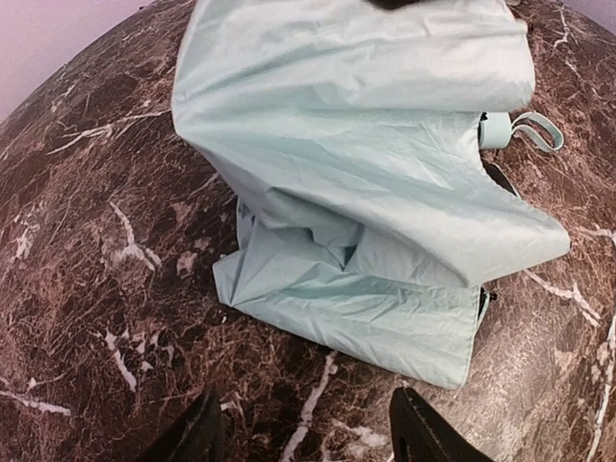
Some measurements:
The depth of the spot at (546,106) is 21.1cm.
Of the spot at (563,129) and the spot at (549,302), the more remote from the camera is the spot at (563,129).
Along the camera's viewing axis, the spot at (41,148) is 24.9cm out.
